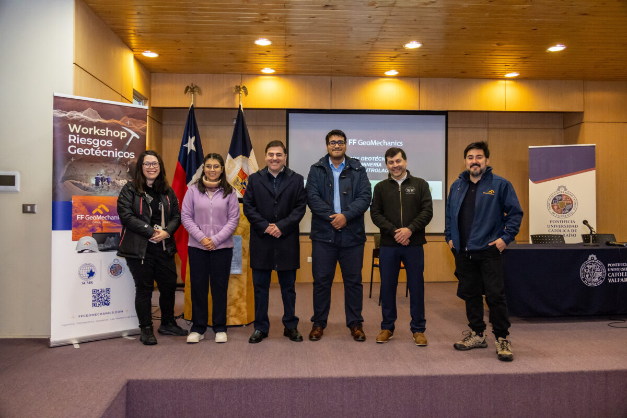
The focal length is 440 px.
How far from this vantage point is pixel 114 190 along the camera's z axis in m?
3.60

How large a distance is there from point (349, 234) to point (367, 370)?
1.07m

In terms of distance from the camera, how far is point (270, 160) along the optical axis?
3494 mm

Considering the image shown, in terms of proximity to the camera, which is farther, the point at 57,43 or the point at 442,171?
the point at 442,171

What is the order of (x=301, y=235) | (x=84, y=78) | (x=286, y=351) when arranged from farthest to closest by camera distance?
(x=301, y=235) → (x=84, y=78) → (x=286, y=351)

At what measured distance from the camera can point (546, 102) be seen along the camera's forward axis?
6688 millimetres

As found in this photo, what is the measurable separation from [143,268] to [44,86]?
1795 mm

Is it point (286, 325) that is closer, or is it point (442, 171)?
point (286, 325)

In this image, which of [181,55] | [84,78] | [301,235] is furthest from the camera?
[301,235]

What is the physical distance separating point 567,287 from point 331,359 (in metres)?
2.63

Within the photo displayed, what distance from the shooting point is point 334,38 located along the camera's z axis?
4.94 meters

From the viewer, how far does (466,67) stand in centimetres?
606

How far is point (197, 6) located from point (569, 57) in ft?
15.2

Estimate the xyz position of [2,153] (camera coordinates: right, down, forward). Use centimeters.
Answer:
(-259, -46, 363)

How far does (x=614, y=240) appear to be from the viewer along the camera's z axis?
15.5 feet

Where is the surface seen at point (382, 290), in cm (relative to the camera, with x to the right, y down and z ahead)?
(56, 66, 353)

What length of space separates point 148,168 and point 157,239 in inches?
22.5

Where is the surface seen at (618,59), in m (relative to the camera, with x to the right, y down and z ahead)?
(3.96, -1.94, 5.66)

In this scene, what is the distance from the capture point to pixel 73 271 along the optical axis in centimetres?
344

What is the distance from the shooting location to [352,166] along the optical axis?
3.61 metres

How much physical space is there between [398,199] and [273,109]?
12.9ft

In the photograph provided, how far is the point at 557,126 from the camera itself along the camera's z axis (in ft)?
23.4
